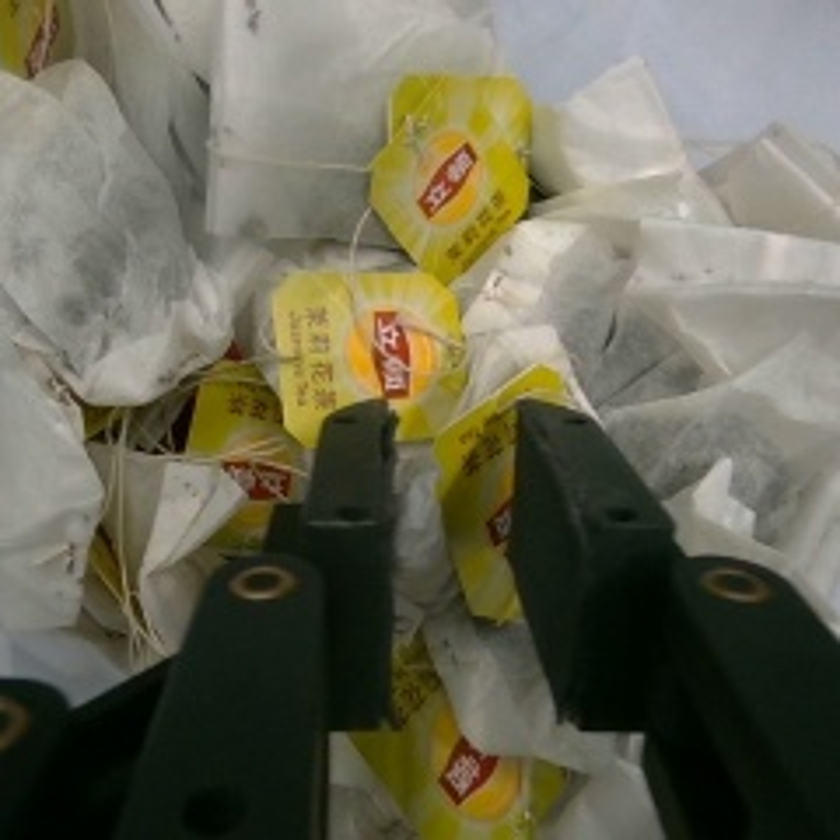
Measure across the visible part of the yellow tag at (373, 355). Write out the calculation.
Physical size ≈ 2.9 cm
Edges: (280, 361), (458, 350)
Size in the image = √((458 − 280)² + (361 − 350)²) = 178 px
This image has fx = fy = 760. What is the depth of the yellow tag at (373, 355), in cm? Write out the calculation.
Depth = focal length × physical size ÷ size in the image = 760 × 2.9 ÷ 178 = 12.4 cm
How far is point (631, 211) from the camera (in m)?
0.12
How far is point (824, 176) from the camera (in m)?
0.12
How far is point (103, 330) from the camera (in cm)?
11.0
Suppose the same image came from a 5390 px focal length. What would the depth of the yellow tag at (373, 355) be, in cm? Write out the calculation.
Depth = focal length × physical size ÷ size in the image = 5390 × 2.9 ÷ 178 = 87.8 cm
